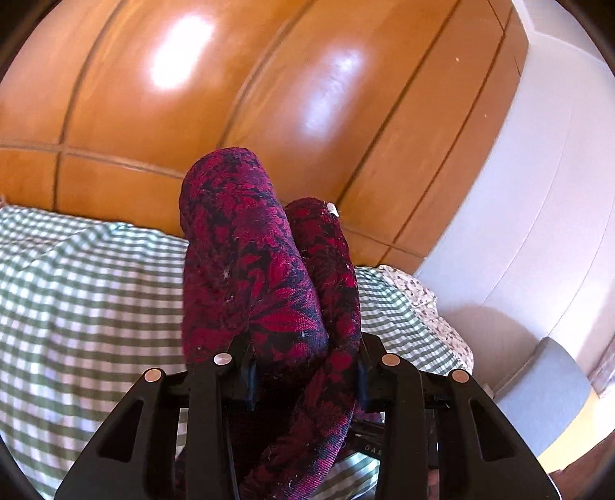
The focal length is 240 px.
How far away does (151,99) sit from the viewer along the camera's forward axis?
1.099ft

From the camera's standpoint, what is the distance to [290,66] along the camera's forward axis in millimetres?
410

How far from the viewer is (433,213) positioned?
0.947 metres

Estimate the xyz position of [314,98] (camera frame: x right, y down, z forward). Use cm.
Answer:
(1.6, -38.0, 48.3)

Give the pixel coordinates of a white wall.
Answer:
(538,215)

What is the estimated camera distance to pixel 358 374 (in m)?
0.081

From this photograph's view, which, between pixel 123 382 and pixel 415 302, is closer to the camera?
pixel 123 382

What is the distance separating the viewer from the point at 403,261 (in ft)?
3.588

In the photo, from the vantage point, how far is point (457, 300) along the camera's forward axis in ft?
3.335

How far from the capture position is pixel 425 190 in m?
0.838

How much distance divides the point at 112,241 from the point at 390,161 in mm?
791

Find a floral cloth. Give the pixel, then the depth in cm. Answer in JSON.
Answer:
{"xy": [426, 300], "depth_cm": 97.6}

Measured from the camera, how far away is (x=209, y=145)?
46.6cm

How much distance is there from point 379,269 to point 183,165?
852 mm

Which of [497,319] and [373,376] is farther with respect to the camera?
[497,319]

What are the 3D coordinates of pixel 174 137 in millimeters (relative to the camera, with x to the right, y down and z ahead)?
(-292, -259, 416)

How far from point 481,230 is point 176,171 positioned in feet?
4.021

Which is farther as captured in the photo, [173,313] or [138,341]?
[173,313]

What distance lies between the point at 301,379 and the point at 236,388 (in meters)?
0.028
